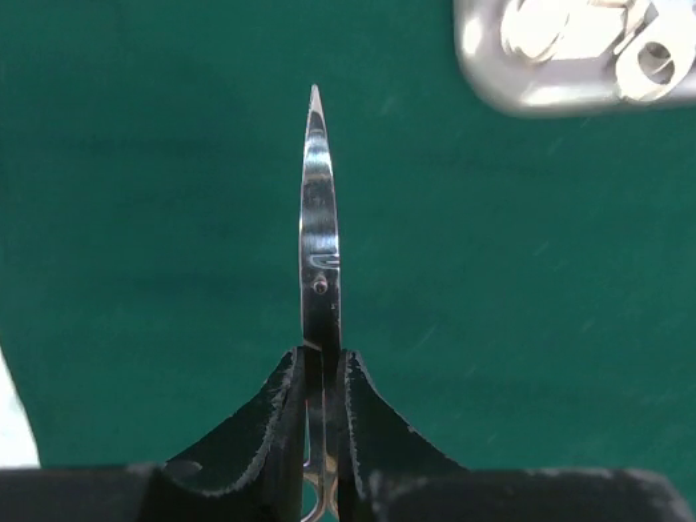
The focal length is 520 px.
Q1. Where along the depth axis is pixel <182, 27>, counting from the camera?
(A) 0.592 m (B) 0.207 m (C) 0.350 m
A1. B

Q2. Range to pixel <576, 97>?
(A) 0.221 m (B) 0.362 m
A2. A

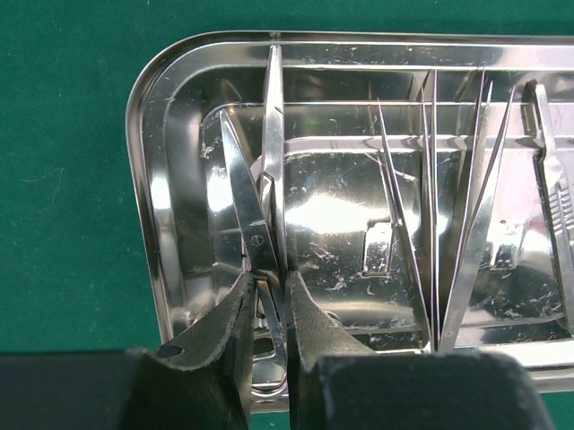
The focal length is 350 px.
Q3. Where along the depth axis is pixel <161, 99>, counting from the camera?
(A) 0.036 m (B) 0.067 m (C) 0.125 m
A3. C

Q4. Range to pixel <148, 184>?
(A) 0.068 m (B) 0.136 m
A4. B

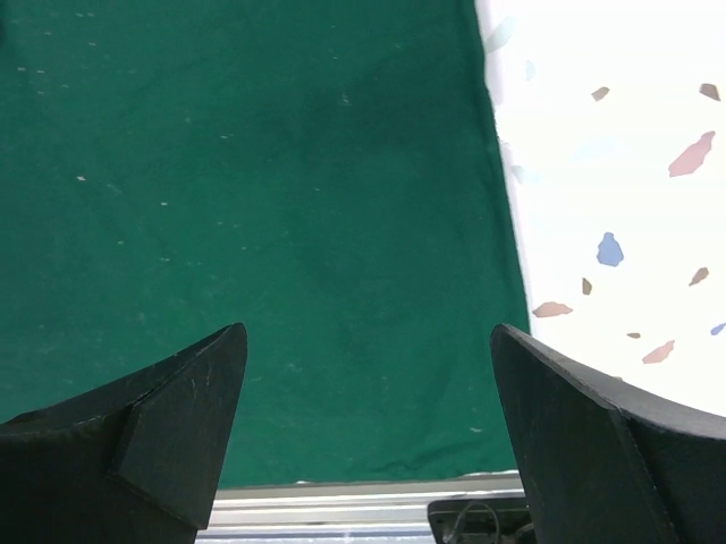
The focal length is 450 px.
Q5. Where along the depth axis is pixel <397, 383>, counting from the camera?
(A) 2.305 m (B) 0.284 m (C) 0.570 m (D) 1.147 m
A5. B

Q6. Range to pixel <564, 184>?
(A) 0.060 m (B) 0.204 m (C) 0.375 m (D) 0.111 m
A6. B

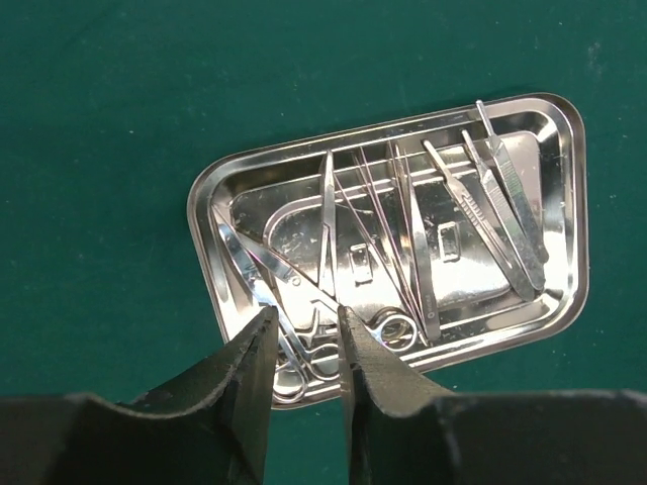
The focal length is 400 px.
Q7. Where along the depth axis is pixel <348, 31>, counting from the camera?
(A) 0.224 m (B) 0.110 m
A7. A

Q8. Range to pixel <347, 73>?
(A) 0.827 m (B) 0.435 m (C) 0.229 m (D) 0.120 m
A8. C

